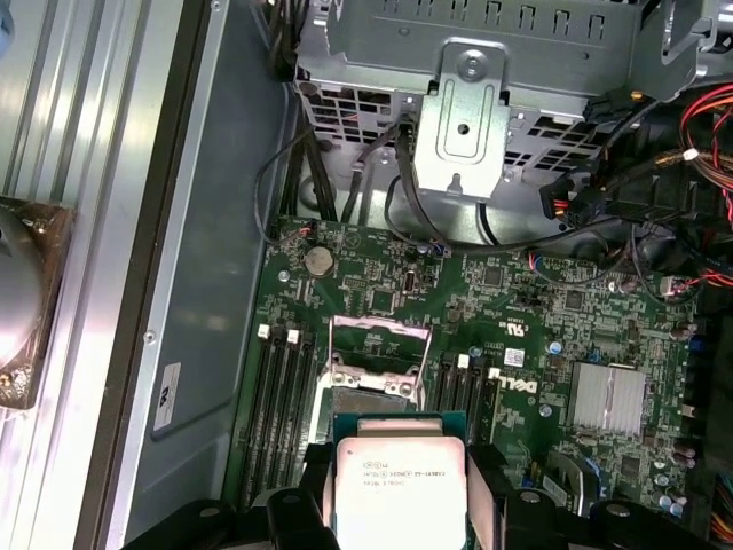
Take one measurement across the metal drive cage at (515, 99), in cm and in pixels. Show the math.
Actual size ≈ 19.5 cm
Edges: (302, 99), (669, 99)
Size in the image = 669 − 302 = 367 px
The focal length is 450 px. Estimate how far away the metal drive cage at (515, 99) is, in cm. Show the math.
Depth = focal length × actual size / size in the image = 450 × 19.5 / 367 = 23.9 cm
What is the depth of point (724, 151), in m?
0.23
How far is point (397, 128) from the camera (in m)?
0.27
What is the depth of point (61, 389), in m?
0.35
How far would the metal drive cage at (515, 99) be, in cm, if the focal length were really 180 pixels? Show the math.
Depth = focal length × actual size / size in the image = 180 × 19.5 / 367 = 9.6 cm
